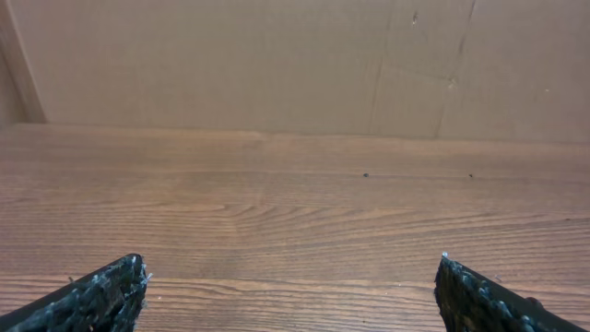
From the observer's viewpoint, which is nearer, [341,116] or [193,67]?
[193,67]

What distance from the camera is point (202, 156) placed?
20.59 inches

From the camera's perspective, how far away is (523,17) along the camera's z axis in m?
0.53

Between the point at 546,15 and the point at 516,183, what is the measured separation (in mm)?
316

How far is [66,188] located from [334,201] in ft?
1.25

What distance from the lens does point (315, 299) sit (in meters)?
0.28

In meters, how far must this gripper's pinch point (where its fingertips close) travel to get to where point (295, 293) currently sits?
0.21

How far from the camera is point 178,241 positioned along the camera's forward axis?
0.34m

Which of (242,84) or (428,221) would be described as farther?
(242,84)

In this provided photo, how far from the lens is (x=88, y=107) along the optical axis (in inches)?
23.62

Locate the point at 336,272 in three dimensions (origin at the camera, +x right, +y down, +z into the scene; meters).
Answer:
(0.043, 0.111, 0.313)

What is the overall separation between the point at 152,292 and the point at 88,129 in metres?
0.48

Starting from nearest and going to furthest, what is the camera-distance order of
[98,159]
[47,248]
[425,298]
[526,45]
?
[425,298], [47,248], [98,159], [526,45]

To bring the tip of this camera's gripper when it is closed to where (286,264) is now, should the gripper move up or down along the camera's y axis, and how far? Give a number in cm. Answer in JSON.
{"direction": "down", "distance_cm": 7.0}

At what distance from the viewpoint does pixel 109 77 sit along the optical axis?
573 millimetres

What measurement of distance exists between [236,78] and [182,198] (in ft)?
0.89

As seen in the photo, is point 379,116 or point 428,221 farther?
point 379,116

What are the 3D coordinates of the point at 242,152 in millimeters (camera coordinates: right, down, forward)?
(-96, -25, 543)

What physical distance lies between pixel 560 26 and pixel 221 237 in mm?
687

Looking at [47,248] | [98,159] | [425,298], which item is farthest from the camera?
[98,159]

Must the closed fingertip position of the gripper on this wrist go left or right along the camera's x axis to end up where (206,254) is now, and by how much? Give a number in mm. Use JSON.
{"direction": "left", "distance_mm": 98}

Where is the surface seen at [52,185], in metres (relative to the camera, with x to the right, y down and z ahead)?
(-0.352, 0.028, 0.428)

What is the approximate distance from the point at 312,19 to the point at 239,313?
47.8 cm

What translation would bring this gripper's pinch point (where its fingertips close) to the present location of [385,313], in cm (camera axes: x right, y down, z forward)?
(8.4, 10.1, 17.9)

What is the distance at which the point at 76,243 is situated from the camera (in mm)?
334

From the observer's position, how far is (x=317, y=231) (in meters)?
0.37

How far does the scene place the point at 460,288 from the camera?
82mm
